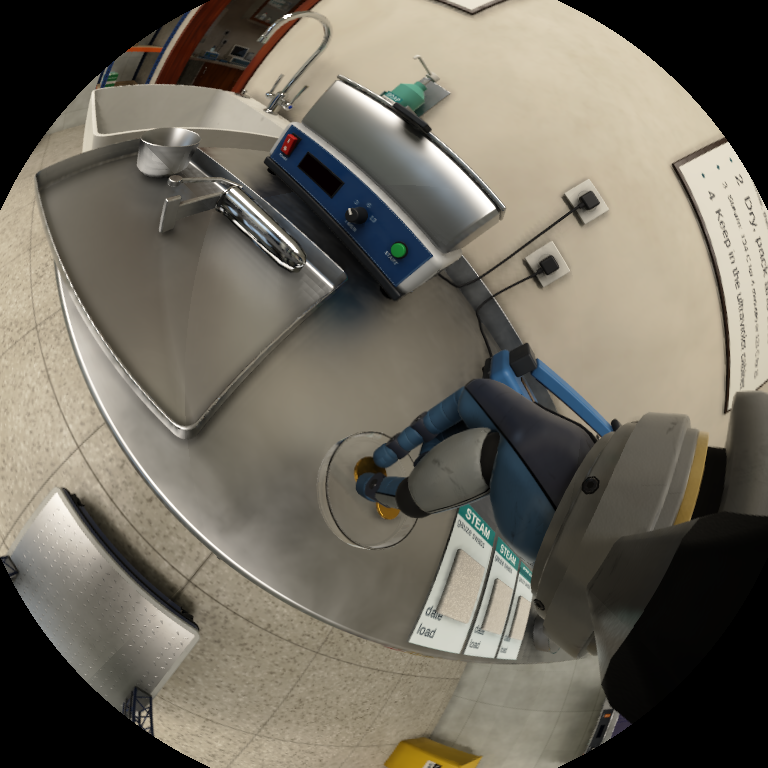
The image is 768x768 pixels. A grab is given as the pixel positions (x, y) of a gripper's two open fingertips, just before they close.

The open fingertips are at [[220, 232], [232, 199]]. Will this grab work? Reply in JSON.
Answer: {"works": true}

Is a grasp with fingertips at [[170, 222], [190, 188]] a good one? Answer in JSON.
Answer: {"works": false, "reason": "finger_hits_object"}

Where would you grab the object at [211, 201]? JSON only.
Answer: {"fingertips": [[147, 222], [187, 232]]}

